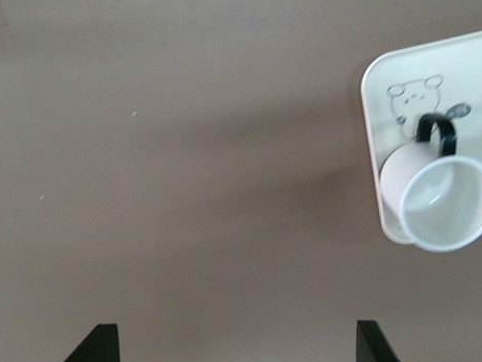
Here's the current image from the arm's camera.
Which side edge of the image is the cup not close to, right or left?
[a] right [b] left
b
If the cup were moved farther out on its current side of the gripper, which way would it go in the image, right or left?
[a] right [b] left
a
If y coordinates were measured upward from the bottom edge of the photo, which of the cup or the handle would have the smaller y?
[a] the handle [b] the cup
b
